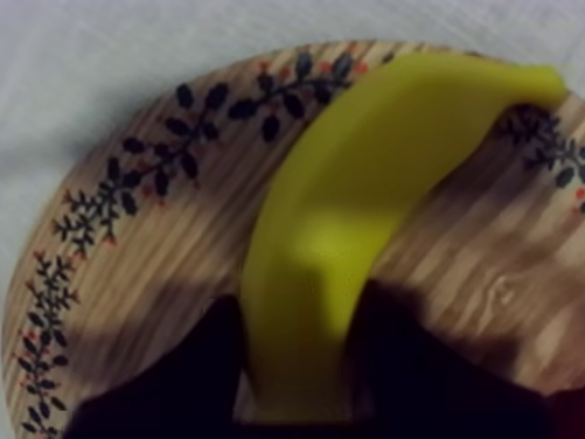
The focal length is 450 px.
Q1. Q: distance between the spot at (x=397, y=86) and the spot at (x=32, y=55)?
a: 0.149 metres
b: 0.075 metres
A1. a

Q2. I'm checking: the spot at (x=74, y=116) further than 0.079 metres from the camera?
a: No
b: Yes
A2. b

Q3. From the camera, how far is the spot at (x=82, y=287)?
a: 0.073 metres
b: 0.034 metres
c: 0.335 metres
d: 0.156 metres
A3. d

Q4. Tell me how far into the scene the spot at (x=502, y=88) sits, measured from the camera.
a: 0.188 metres
b: 0.110 metres
A4. b

